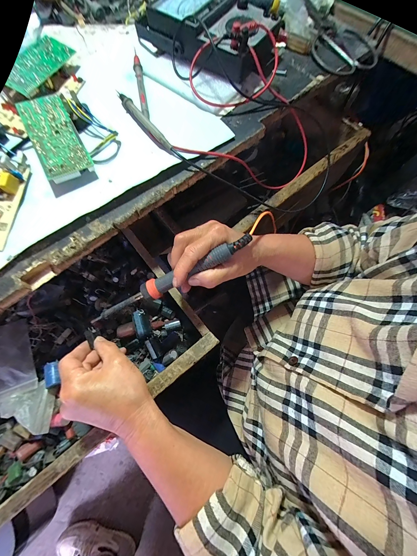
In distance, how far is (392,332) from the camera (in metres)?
0.192

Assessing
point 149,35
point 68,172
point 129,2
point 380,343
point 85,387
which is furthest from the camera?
point 129,2

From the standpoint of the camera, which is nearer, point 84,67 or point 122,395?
point 122,395

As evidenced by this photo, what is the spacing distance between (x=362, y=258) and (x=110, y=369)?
1.160 feet

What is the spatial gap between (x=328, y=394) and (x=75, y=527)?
1136mm

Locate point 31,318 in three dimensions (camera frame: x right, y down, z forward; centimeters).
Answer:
(-27.1, 6.3, 33.8)

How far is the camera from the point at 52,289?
360 mm

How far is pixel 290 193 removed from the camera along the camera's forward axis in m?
0.364

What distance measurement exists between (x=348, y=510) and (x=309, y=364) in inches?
4.61

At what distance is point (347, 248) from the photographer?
0.327 m

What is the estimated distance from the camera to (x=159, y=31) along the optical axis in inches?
12.11

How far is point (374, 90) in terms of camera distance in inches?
18.22

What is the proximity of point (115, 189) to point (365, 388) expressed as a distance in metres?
0.338

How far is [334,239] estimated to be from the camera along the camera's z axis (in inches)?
12.96

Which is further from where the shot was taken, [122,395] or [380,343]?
[122,395]

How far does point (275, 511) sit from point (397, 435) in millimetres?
151

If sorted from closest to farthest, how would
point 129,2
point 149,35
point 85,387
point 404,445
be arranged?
point 404,445 < point 85,387 < point 149,35 < point 129,2

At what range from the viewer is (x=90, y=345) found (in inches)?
11.33

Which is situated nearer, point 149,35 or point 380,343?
point 380,343

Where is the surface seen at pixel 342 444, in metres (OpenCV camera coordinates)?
(0.113, 0.141, 0.188)

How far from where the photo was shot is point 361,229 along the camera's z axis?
1.121 feet

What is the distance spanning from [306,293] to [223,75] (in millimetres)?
336

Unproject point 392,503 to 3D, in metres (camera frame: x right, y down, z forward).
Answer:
(0.125, 0.154, 0.151)
